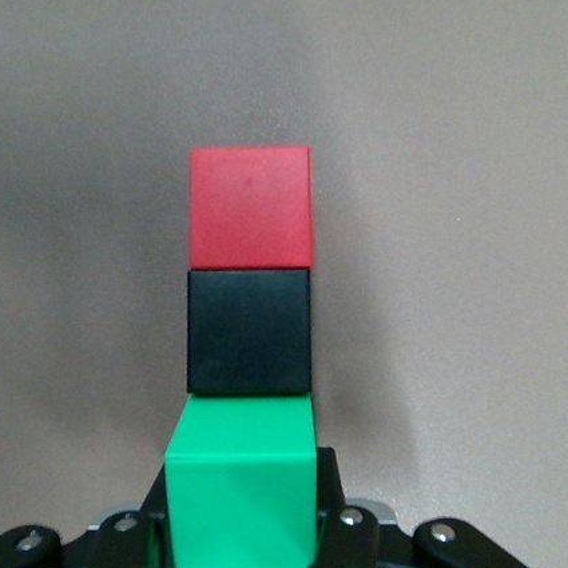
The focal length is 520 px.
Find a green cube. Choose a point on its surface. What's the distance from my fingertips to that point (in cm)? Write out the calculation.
Where the fingertips would meet: pixel (251, 476), depth ≈ 16.4 cm
Green cube: pixel (242, 453), depth ≈ 12.0 cm
Forward = object depth - fingertip depth = 12.0 - 16.4 = -4.4 cm
Right of the fingertips ≈ 0.1 cm
Down from the fingertips ≈ -2.1 cm
Straight-line distance = √(forward² + right² + down²) = √((-4.4)² + 0.1² + (-2.1)²) = 4.9 cm
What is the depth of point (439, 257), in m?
0.18
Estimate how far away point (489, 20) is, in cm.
18.7
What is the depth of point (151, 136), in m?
0.18
